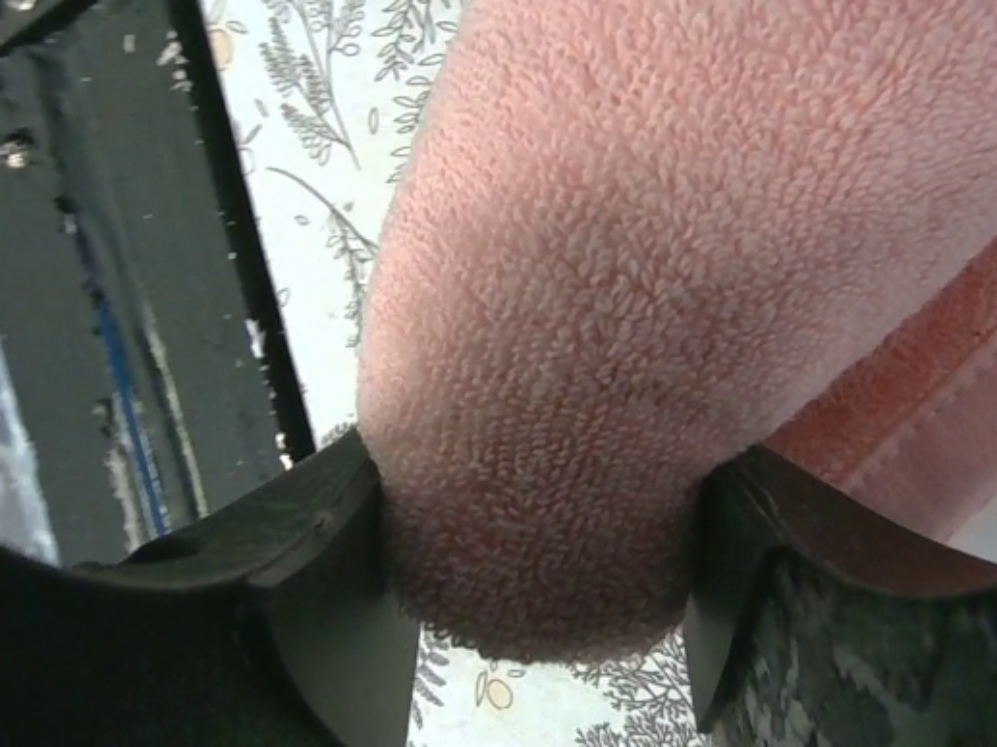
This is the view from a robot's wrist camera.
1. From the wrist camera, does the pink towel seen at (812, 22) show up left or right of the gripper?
Right.
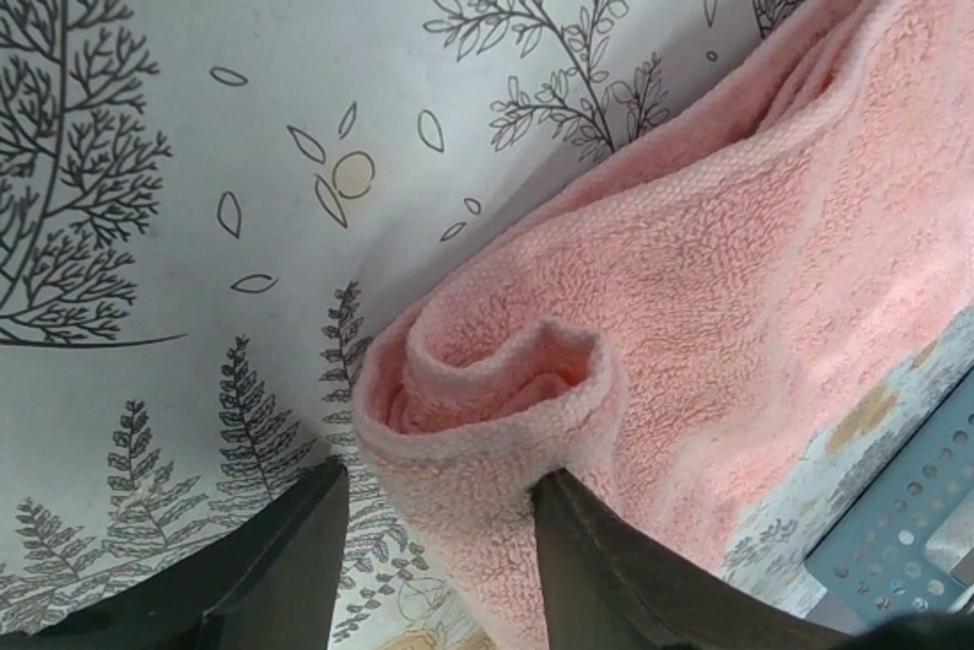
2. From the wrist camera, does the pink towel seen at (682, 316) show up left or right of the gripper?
Right.
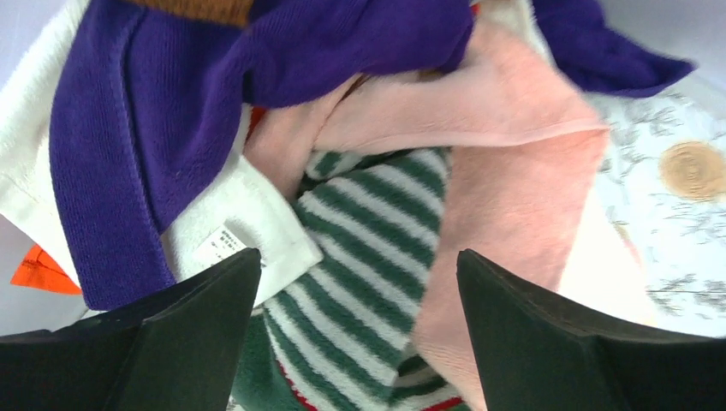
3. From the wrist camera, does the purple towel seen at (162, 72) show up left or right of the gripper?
Left.
